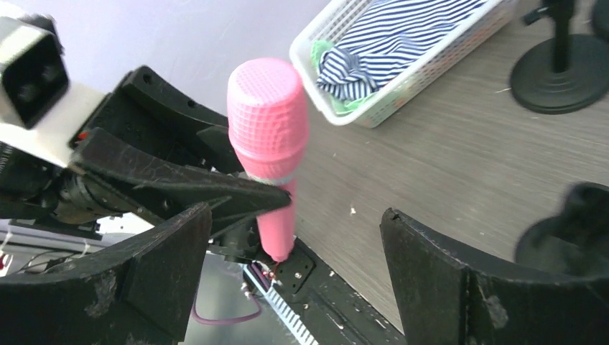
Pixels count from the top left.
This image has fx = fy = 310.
The left-right offset of the pink mic at (267, 98) with respect to the end effector is 1.2 centimeters left.
Moving straight along its axis, the tool tip reaches the level of the pink mic at (267, 98) after 3.5 centimeters.
